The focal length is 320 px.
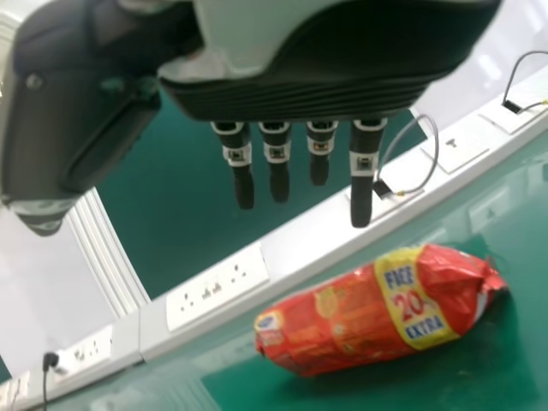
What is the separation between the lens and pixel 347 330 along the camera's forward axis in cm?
14.6

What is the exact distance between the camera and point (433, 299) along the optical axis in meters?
0.123

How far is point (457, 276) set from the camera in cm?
11.8

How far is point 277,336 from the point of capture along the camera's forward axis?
0.169 meters

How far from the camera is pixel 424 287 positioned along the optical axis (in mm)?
124

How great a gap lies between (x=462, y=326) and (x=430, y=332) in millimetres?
14

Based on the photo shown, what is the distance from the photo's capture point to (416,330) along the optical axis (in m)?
0.127

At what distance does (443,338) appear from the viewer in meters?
0.123

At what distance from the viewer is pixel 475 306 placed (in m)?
0.115

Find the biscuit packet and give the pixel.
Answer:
(367, 312)

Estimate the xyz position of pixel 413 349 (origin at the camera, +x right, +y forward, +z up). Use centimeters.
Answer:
(5.6, 13.3, -6.6)

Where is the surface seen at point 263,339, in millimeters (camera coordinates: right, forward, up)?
(-17, 176, -77)
